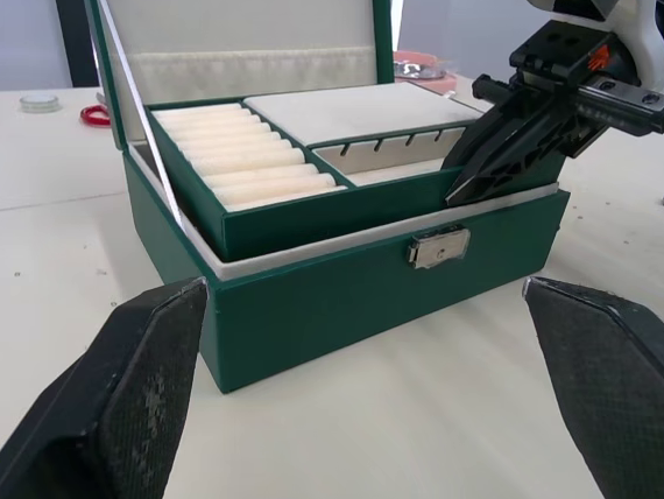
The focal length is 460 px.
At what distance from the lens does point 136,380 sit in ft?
0.212

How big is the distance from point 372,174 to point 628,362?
216 millimetres

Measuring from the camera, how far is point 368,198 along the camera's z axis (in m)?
0.208

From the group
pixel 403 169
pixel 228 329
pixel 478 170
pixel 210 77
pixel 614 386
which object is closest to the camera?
pixel 614 386

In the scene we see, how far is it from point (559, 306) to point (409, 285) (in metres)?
0.152

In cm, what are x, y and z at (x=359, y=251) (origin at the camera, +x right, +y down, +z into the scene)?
(1.2, 0.1, 20.5)

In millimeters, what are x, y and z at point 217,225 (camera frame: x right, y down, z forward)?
(-46, -10, 185)

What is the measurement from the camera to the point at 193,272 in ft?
0.635

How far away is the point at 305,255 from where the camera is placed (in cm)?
19.4

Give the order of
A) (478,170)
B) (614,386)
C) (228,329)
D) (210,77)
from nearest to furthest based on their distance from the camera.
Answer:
(614,386) < (228,329) < (478,170) < (210,77)

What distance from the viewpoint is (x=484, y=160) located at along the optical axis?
0.740 ft

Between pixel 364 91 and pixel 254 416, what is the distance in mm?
251

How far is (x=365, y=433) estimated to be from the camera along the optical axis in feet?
0.626

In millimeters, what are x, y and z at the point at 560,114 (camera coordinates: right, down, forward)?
(110, -65, 220)

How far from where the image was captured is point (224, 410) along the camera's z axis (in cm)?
19.4

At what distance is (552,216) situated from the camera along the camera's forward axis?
0.288 m

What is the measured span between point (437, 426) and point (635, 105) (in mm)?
162

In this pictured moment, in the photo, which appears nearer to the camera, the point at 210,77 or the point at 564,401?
the point at 564,401

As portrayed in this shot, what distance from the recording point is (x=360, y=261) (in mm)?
209

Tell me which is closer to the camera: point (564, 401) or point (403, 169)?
point (564, 401)

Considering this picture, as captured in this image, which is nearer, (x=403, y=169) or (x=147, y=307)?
(x=147, y=307)

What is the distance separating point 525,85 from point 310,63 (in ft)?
0.658

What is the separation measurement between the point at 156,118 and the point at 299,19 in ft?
0.509
